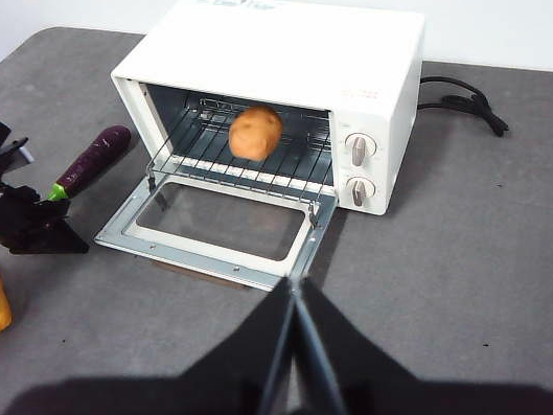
Query: Quick one: depth of pixel (279, 98)?
Result: about 53.7 centimetres
Query: Estimate, in the real 3D scene, the distance from pixel (397, 293) to pixel (433, 368).
Result: about 9.9 centimetres
Query: What's the 3D distance pixel (341, 124) to pixel (525, 33)?
Result: about 47.4 centimetres
Query: how far is it pixel (47, 234) to pixel (27, 248)
Result: about 2.8 centimetres
